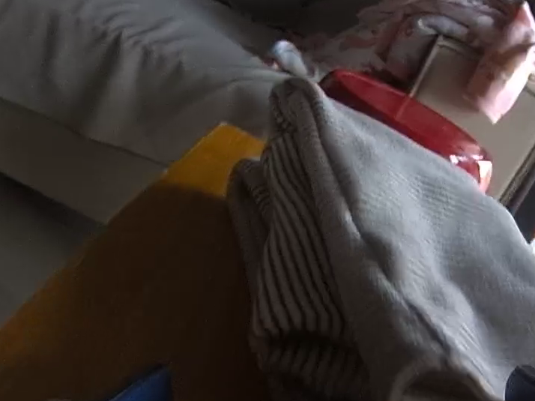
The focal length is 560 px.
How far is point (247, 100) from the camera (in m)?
0.894
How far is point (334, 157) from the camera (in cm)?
22.8
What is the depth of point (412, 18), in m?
0.925
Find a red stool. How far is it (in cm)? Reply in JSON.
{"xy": [357, 91], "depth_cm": 63.5}
